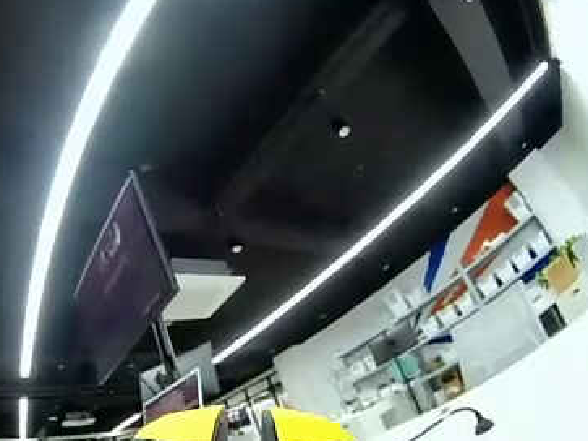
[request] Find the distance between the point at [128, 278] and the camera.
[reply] 0.77 metres
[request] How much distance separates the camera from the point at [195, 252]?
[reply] 3.39 metres
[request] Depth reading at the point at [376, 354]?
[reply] 3.88 metres
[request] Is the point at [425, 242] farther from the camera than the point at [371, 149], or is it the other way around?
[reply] the point at [425, 242]
